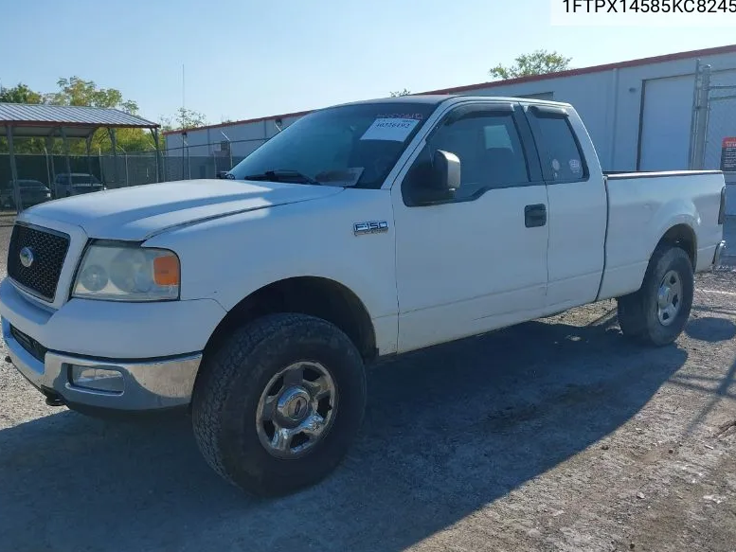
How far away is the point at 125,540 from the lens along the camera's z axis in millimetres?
3014

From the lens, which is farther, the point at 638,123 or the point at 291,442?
the point at 638,123

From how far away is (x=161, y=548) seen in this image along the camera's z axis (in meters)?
2.94

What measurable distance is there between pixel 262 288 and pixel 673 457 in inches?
99.4

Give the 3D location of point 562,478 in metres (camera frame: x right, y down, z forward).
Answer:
(1.04, 1.09, 3.55)

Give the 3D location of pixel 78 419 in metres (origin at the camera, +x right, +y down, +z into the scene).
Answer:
(-1.92, 0.96, 4.39)

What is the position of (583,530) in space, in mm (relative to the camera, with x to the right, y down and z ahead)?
(995, 1179, 3049)

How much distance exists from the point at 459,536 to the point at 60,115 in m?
24.1

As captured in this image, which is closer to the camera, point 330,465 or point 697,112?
point 330,465

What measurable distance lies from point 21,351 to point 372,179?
2.09 m

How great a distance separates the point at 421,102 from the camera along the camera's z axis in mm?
4297

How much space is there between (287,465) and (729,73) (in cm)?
1693

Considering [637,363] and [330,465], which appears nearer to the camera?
[330,465]

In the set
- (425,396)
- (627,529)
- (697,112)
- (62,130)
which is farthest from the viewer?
(62,130)

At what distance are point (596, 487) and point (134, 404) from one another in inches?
92.5

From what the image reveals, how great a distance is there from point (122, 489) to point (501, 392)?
266 centimetres

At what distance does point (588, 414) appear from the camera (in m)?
4.42

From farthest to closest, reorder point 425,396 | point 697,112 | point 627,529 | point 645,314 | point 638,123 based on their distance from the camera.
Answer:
point 638,123
point 697,112
point 645,314
point 425,396
point 627,529

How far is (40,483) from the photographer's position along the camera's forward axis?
3.55 m

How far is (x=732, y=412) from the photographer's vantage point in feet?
14.5

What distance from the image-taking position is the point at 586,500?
3318 mm

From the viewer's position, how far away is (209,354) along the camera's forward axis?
10.5 ft

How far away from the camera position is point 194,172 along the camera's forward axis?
32400mm
